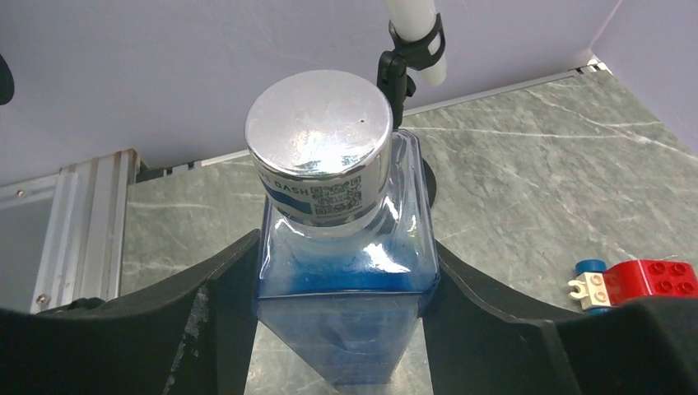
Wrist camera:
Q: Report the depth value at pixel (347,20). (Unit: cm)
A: 41
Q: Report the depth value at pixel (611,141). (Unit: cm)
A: 46
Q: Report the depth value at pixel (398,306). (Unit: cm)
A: 10
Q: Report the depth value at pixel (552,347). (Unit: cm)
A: 5
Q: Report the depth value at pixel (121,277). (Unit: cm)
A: 39
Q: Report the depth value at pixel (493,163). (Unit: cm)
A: 45
